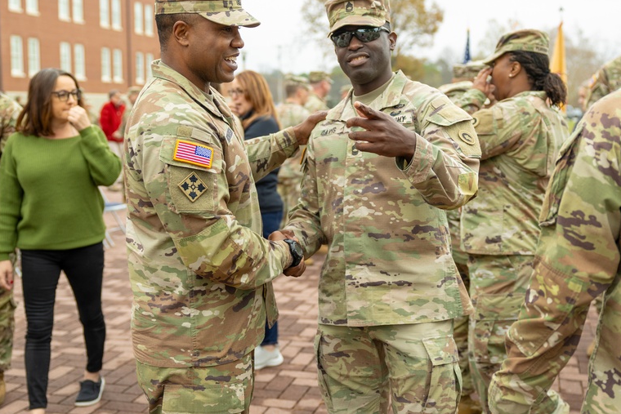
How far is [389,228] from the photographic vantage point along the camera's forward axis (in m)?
2.80

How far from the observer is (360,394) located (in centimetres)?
292

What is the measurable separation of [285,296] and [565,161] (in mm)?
5764

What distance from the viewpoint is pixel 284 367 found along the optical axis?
5.31m

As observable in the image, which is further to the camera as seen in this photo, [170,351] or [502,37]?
[502,37]

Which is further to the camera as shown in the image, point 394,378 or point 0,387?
point 0,387

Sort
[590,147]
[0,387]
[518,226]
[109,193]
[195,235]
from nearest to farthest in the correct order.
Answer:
1. [590,147]
2. [195,235]
3. [518,226]
4. [0,387]
5. [109,193]

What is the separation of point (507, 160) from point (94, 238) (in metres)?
2.54

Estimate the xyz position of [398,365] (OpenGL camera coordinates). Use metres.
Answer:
(0.35, -0.64, -2.77)

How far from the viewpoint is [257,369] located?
526 centimetres

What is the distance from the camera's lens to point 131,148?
2539 mm

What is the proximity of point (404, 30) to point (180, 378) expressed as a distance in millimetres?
27641

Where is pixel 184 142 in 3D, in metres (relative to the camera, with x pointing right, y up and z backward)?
(-0.44, 0.22, -2.40)

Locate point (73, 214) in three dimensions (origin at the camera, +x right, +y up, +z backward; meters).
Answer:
(-1.44, -0.04, -4.22)

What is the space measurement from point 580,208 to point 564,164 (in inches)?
6.1

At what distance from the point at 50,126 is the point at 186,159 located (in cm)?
213

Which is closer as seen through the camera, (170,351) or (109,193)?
(170,351)

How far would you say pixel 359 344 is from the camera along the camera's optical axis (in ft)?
9.53

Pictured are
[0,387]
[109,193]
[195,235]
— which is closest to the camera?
[195,235]

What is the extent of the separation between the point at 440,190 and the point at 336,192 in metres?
0.59

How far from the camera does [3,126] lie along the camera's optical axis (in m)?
4.80

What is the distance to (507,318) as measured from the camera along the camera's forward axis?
366 cm

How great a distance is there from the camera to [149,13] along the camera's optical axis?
4686cm
